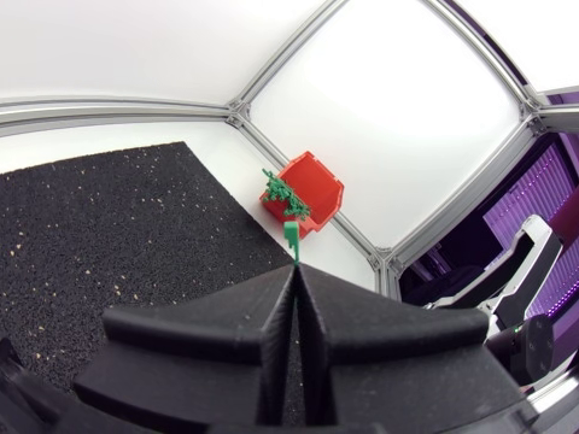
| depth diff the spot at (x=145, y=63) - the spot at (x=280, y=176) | -15 cm |
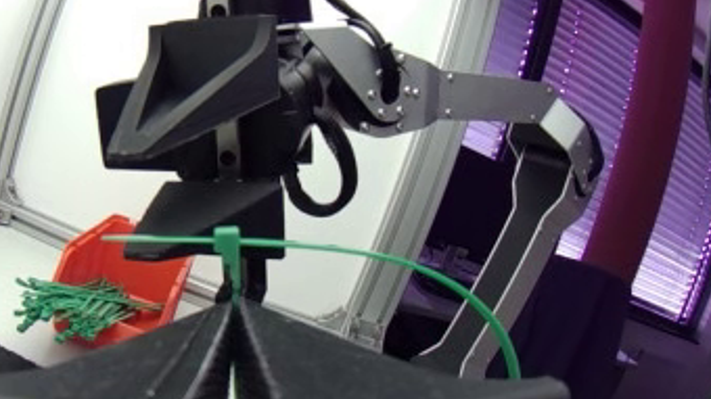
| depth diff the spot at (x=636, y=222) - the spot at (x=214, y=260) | 152 cm |
